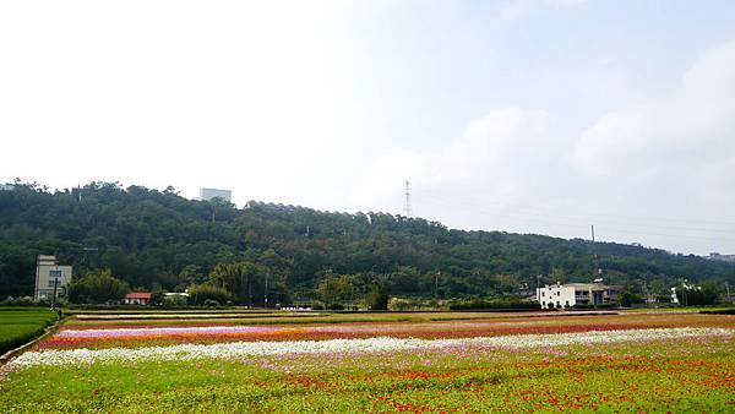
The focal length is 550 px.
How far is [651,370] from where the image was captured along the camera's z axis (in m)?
16.3

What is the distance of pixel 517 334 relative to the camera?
2862 centimetres

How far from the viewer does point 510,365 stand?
56.8 feet

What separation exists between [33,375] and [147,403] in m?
6.30

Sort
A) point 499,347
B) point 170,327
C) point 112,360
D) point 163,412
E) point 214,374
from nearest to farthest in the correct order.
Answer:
1. point 163,412
2. point 214,374
3. point 112,360
4. point 499,347
5. point 170,327

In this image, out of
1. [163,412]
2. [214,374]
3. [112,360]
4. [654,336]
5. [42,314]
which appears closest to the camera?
[163,412]

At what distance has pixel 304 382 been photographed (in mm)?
14500

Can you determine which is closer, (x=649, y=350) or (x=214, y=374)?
(x=214, y=374)

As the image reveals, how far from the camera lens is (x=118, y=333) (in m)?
30.0

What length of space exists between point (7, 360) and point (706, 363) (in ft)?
78.5

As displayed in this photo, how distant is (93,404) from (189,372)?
4094 millimetres

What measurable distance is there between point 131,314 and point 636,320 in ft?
151

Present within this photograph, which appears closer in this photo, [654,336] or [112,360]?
[112,360]

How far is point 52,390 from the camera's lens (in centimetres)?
1379

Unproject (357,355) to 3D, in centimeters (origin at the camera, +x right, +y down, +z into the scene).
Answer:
(-38, 546, 2006)

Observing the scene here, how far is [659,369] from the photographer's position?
54.3ft

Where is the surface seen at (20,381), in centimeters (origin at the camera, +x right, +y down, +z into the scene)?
(-959, 482, 1510)

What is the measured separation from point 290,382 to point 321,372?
1.79 meters

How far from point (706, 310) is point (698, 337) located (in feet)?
119

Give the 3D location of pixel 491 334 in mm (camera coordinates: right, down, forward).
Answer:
(6522, 6714, 28672)

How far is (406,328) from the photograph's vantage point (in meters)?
33.9

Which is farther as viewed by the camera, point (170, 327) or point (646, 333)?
point (170, 327)

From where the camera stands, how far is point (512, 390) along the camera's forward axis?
13.5 metres
